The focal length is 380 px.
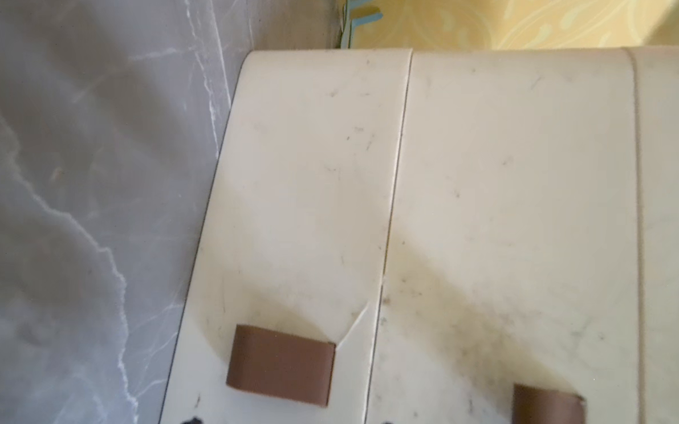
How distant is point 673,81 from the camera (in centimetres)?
14.3

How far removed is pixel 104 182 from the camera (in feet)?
0.33

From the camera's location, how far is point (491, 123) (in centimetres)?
14.9

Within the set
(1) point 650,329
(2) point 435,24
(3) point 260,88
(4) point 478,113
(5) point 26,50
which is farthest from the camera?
(2) point 435,24

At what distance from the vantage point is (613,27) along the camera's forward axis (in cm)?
40.6

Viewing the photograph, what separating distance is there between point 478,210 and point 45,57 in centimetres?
13.4

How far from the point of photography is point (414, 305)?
136mm

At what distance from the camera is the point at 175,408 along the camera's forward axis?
0.14m

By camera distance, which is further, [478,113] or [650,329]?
[478,113]

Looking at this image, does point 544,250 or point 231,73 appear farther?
point 231,73

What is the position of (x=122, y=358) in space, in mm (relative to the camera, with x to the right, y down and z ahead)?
(-70, 44, 113)

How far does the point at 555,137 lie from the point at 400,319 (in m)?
0.08

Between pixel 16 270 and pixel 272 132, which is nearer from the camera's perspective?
pixel 16 270

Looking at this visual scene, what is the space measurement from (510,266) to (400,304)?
3.7 centimetres

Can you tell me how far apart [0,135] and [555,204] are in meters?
0.16

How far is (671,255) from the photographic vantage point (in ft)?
0.42

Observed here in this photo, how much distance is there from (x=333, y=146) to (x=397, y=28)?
0.32 metres

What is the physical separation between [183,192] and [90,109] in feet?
0.17

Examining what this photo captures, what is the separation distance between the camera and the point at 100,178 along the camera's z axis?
9.8cm

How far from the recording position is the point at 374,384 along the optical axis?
0.13 m

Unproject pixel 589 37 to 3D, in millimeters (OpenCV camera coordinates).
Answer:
(238, -157, 420)

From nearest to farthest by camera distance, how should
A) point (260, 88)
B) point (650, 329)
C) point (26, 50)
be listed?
point (26, 50)
point (650, 329)
point (260, 88)

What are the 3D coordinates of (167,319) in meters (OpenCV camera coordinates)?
(-0.066, 0.039, 0.137)
